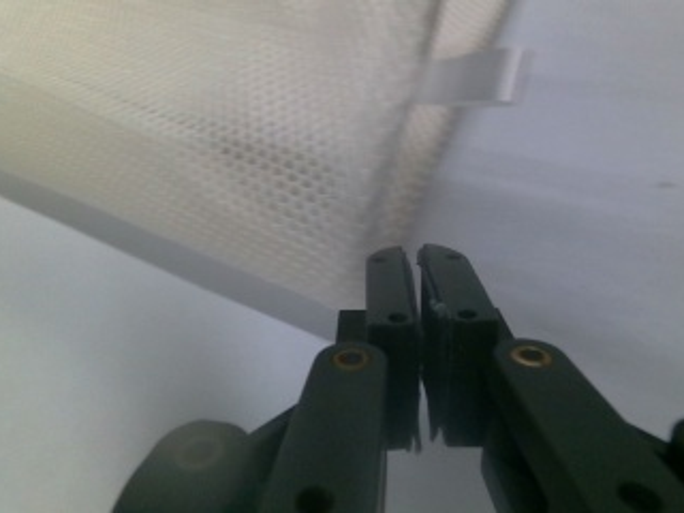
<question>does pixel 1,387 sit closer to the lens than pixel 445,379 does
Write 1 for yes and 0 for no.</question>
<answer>0</answer>
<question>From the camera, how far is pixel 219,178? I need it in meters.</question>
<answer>Somewhere near 0.177 m.</answer>
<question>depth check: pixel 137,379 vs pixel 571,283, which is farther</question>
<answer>That's pixel 137,379.</answer>
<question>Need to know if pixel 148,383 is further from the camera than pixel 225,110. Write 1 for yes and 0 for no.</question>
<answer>0</answer>
